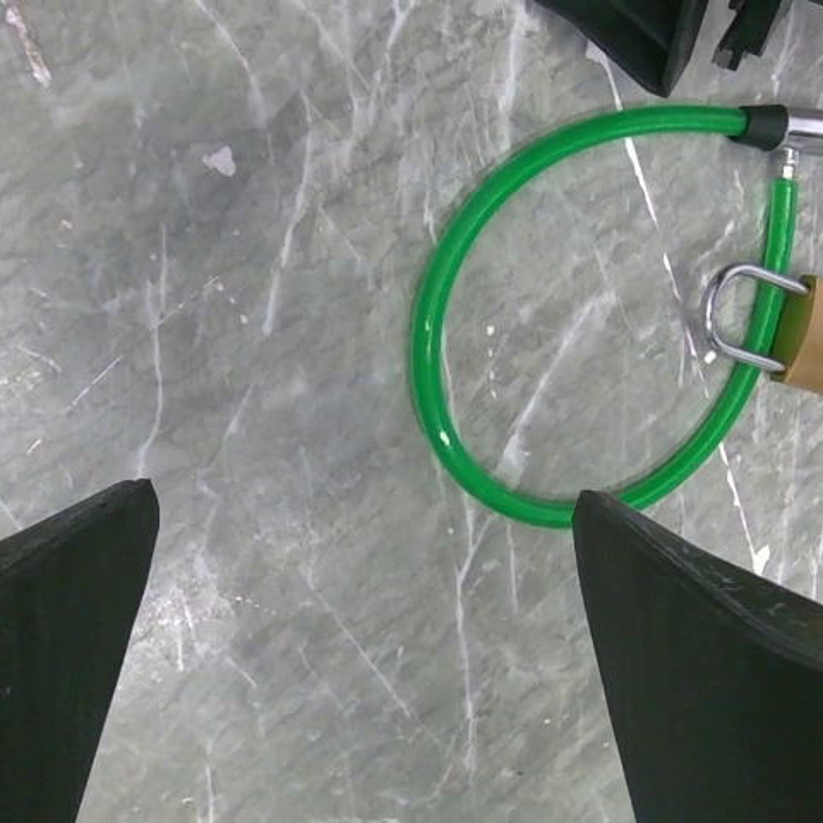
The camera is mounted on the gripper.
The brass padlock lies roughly 32.3 centimetres from the fingertips.
